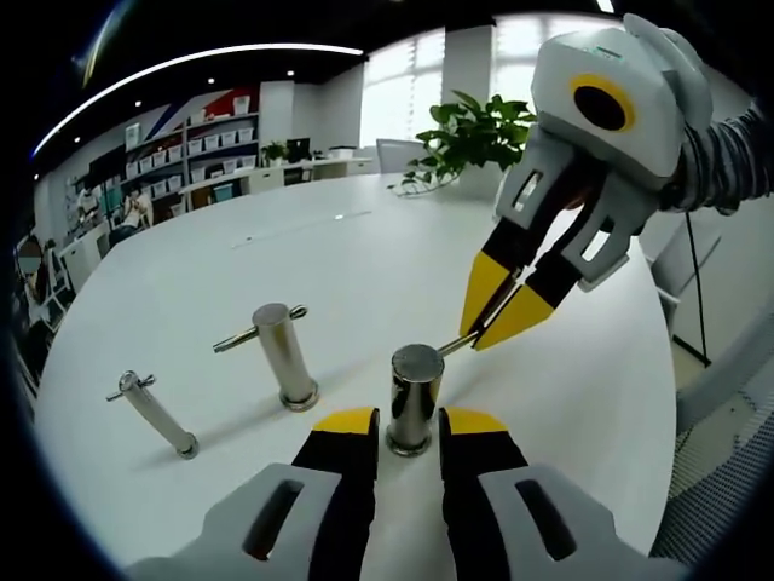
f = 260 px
Question: The metal pin near x=417, y=363 width? Report lengths in cm.
Answer: 1.7 cm

Question: Could you estimate how far the metal pin near x=417, y=363 is from the camera? Report lengths in cm.
Answer: 9.1 cm

